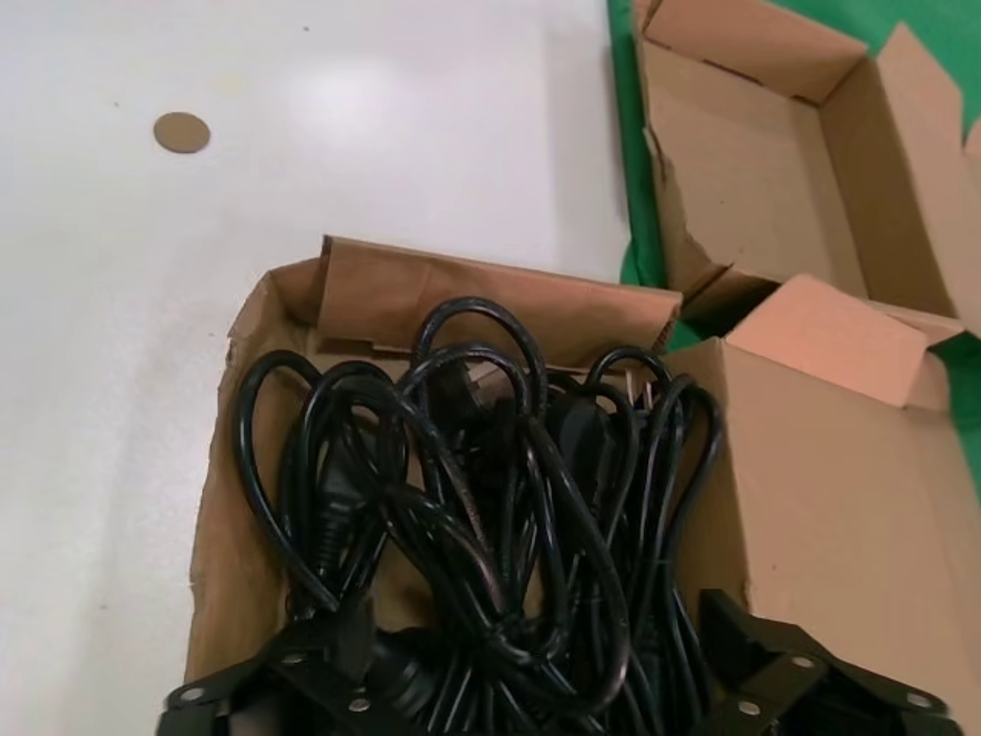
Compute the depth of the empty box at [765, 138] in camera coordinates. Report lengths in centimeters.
around 45.4 centimeters
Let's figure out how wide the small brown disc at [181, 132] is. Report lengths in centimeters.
around 2.7 centimeters
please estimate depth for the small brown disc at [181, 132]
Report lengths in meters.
around 0.307 meters
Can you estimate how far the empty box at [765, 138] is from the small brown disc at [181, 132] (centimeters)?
around 40.0 centimeters
